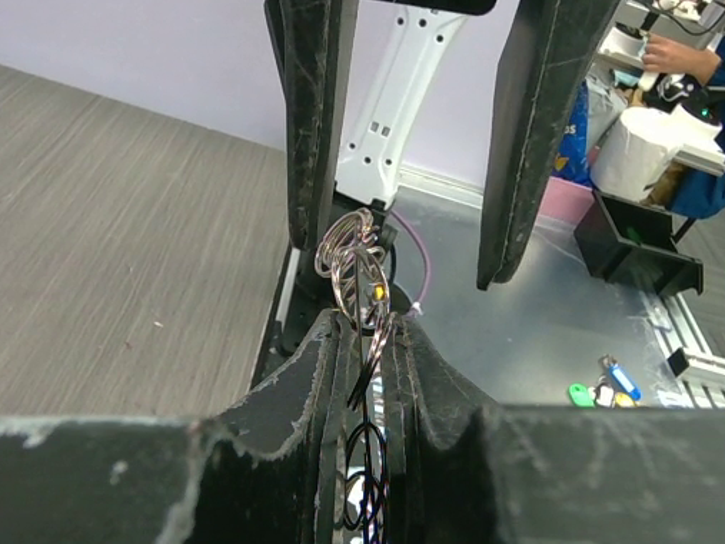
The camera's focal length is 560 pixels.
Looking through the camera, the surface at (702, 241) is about 2.823 meters away.
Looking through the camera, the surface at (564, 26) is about 0.094 meters away.
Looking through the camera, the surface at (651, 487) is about 0.031 meters away.
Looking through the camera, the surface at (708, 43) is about 0.809 meters away.
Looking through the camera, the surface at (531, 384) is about 0.617 meters away.
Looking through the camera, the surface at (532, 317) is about 0.701 meters away.
